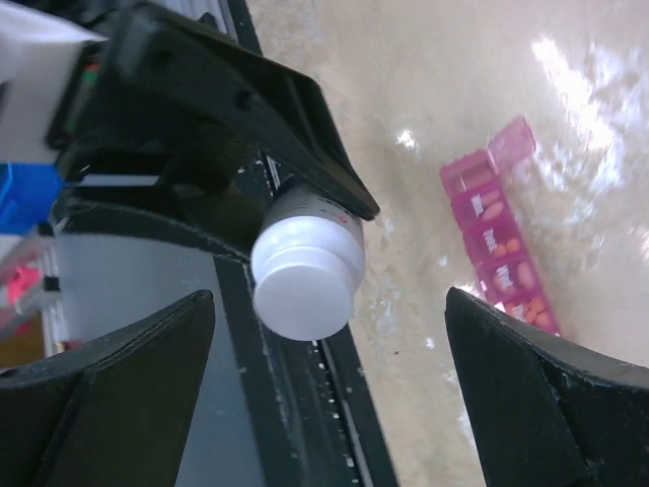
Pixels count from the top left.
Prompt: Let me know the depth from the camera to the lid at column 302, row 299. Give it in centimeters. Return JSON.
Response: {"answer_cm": 15.3}

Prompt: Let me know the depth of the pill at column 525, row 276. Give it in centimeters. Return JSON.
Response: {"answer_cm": 28.0}

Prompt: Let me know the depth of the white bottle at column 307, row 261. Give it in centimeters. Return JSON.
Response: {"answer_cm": 14.7}

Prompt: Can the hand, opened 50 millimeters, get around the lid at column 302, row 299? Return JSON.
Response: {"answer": true}

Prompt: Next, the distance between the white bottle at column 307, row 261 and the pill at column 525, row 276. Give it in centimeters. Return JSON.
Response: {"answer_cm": 19.7}

